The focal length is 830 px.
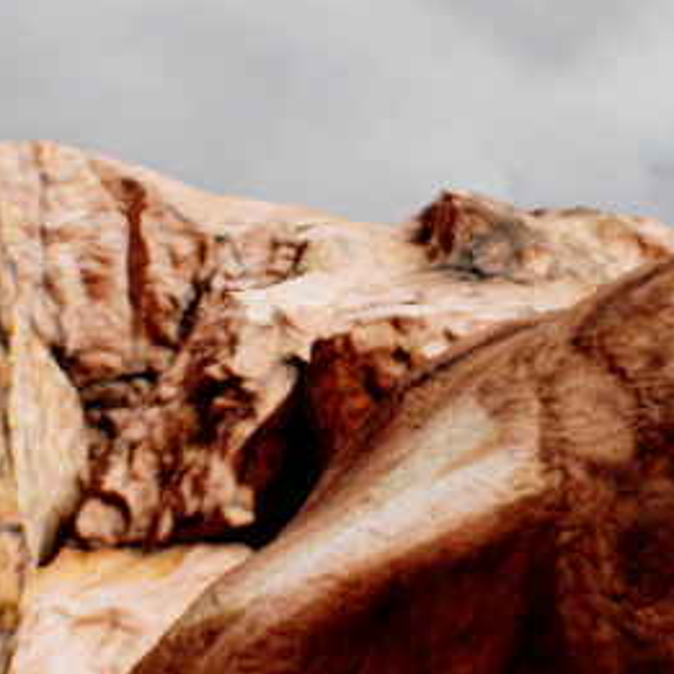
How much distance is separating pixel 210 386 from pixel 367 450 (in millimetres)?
25068

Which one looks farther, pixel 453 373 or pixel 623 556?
pixel 453 373

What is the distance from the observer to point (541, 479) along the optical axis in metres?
3.23

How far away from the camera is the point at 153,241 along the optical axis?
4055cm

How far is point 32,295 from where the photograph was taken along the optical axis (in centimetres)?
4252

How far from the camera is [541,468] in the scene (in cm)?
327

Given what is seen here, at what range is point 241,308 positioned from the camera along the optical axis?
32056 millimetres

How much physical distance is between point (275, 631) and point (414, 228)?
130ft

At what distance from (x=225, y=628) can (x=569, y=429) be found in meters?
1.69

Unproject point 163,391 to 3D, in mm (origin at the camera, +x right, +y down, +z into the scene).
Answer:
(-5839, 1771, 32225)

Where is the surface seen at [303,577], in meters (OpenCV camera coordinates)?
(-0.10, 0.99, 3.74)

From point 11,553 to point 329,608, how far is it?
24.1 m

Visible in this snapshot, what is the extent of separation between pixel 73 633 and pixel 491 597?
2456 centimetres

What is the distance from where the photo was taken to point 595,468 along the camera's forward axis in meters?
3.09

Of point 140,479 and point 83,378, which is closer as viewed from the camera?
point 140,479

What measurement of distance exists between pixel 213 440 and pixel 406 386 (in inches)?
967

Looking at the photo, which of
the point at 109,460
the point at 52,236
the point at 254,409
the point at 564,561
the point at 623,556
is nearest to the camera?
the point at 623,556

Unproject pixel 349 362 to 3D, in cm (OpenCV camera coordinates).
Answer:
(58, 70, 2571)

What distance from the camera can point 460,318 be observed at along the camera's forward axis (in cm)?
2495

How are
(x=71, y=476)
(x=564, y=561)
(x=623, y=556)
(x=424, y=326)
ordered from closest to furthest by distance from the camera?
(x=623, y=556), (x=564, y=561), (x=424, y=326), (x=71, y=476)

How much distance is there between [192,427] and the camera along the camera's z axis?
99.3 ft

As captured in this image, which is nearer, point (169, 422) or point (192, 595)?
point (192, 595)

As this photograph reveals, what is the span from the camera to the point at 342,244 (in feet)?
125
